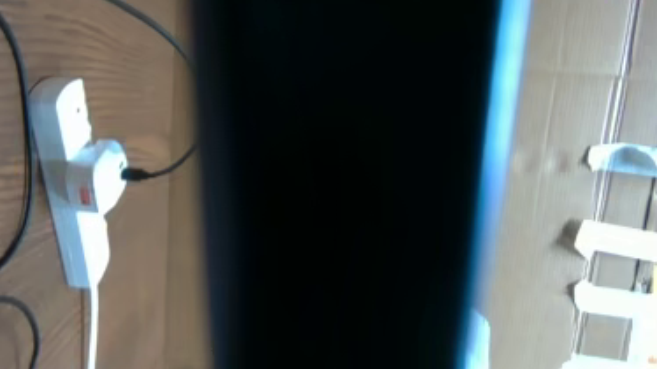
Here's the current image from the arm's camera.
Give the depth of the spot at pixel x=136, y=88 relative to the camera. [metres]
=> 0.73 metres from the camera.
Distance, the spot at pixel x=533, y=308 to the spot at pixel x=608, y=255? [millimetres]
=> Close to 164 millimetres.
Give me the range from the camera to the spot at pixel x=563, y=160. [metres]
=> The depth is 0.99 metres.
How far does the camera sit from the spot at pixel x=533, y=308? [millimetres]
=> Somewhere near 1030 millimetres.
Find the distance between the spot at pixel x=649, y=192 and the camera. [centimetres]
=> Somewhere near 101 centimetres.
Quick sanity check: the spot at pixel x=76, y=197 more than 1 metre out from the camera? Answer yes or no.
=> no
